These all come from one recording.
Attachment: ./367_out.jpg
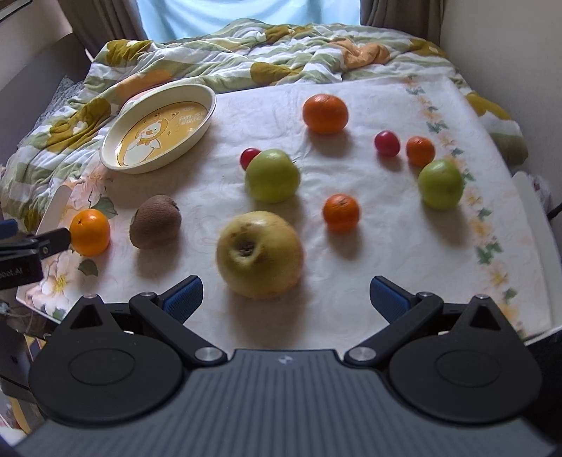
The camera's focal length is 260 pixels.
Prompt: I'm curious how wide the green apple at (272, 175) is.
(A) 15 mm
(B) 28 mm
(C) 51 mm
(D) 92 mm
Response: (C) 51 mm

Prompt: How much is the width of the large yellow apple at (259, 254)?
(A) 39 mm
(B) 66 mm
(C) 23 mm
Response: (B) 66 mm

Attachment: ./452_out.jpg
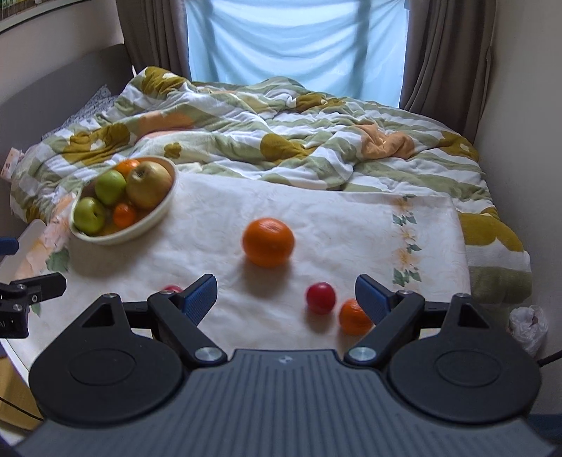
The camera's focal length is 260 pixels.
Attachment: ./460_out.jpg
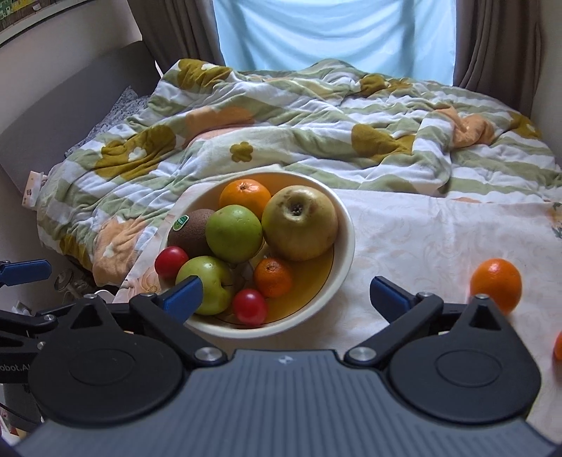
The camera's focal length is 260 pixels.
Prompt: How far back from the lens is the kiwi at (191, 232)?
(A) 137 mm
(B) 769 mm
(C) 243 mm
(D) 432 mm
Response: (C) 243 mm

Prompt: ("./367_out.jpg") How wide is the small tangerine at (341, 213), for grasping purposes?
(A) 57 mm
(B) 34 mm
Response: (B) 34 mm

